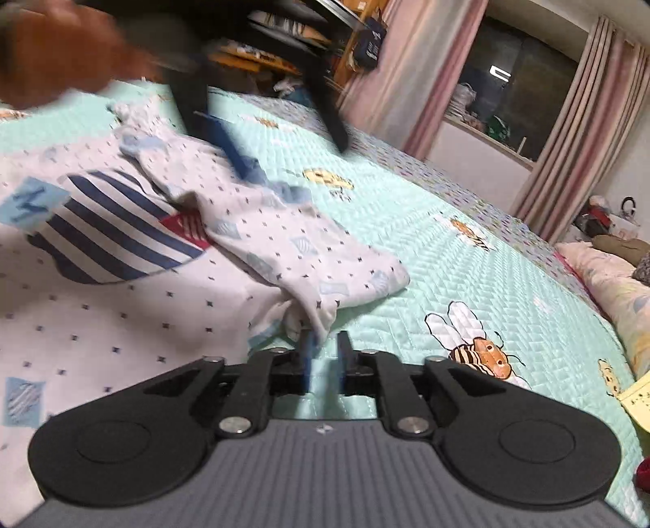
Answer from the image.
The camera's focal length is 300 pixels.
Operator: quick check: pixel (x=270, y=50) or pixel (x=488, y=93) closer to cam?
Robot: Pixel (x=270, y=50).
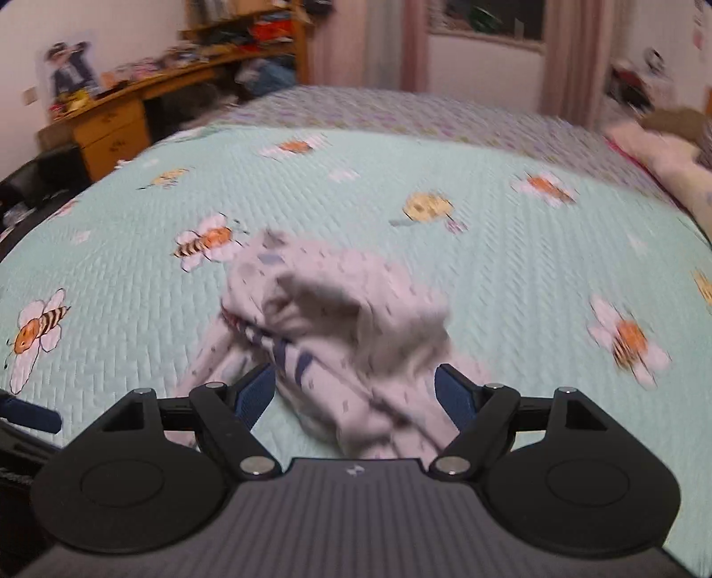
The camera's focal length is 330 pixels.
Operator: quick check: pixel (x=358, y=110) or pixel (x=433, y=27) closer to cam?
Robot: Pixel (x=358, y=110).
